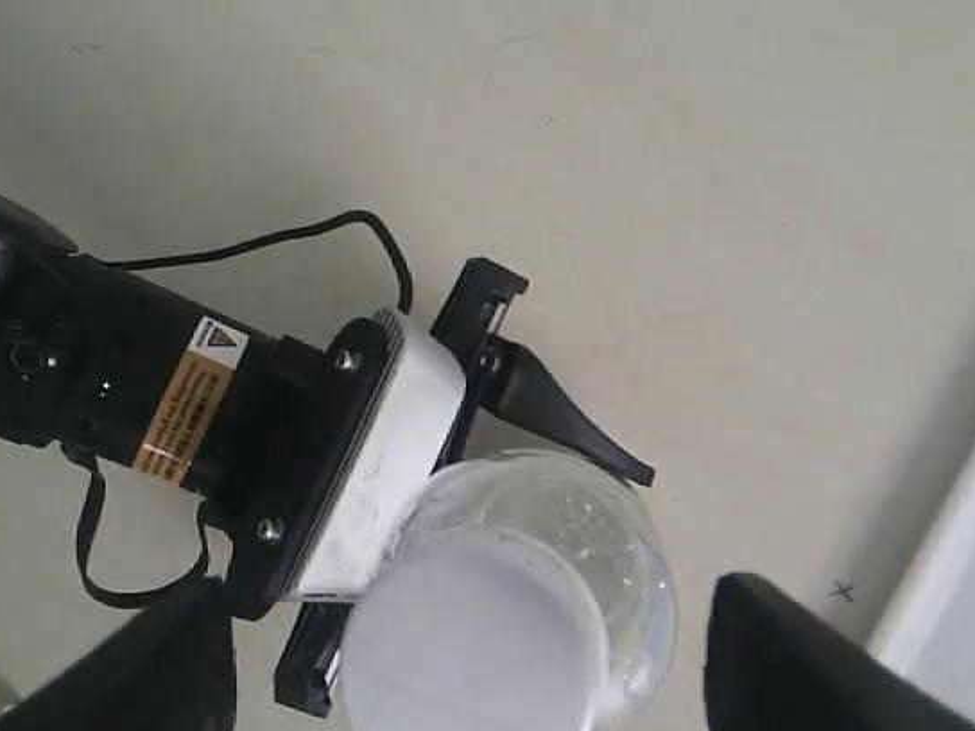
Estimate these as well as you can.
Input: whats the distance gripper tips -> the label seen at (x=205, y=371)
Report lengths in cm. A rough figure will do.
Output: 17
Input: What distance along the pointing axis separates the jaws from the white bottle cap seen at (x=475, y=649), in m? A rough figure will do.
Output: 0.01
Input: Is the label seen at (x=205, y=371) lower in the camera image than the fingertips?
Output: no
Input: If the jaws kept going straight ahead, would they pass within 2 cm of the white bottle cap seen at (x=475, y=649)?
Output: yes
